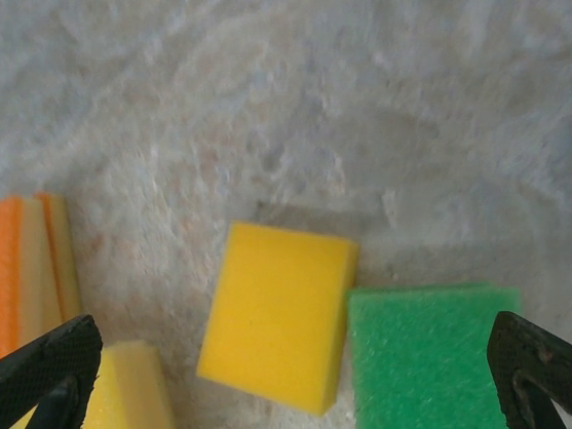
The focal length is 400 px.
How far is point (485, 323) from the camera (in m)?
0.158
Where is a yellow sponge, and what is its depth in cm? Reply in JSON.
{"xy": [276, 327], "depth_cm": 20.2}
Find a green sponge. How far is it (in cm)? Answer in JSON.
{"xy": [422, 379], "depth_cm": 16.0}
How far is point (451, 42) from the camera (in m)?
0.233
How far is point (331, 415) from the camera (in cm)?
20.8
